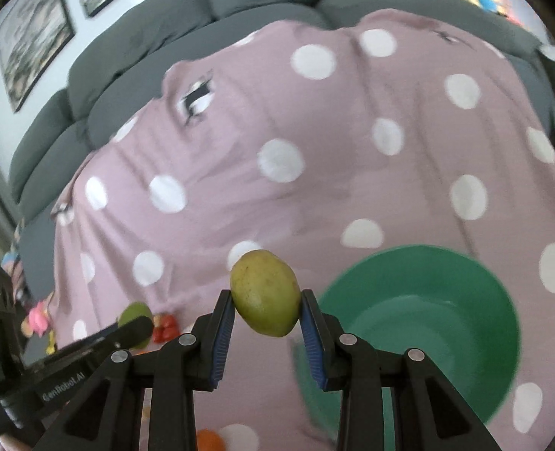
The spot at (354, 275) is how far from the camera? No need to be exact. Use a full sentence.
The spot at (354, 275) appears at a camera distance of 23 cm.

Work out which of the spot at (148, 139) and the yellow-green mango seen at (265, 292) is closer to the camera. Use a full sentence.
Of the yellow-green mango seen at (265, 292) and the spot at (148, 139), the one nearer the lens is the yellow-green mango seen at (265, 292).

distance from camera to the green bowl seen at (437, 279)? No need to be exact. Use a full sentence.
From where the picture was taken, the green bowl seen at (437, 279) is about 21 cm away.

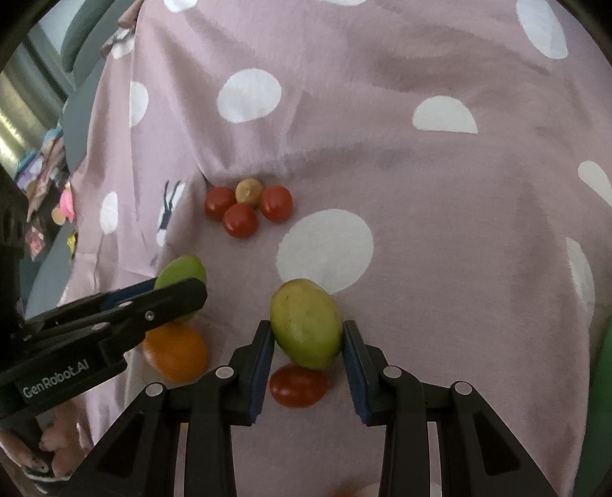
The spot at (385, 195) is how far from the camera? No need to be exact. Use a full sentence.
The spot at (385, 195) appears at a camera distance of 17 cm.

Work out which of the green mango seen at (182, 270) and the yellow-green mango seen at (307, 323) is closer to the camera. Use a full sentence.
Of the yellow-green mango seen at (307, 323) and the green mango seen at (182, 270), the one nearer the lens is the yellow-green mango.

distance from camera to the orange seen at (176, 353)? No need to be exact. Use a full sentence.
From where the picture was taken, the orange seen at (176, 353) is about 13 cm away.

